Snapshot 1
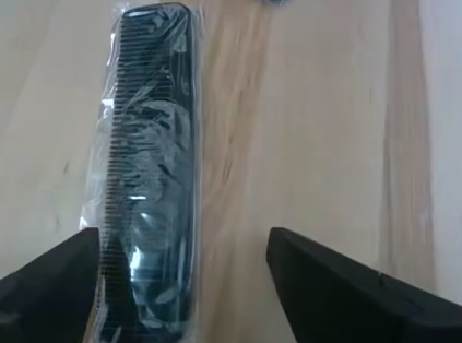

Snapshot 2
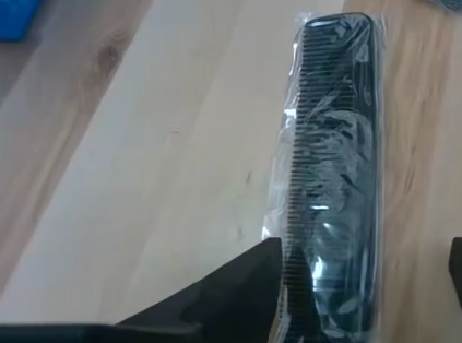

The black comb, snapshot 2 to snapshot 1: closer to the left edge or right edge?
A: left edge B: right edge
A
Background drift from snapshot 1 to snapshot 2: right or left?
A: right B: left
A
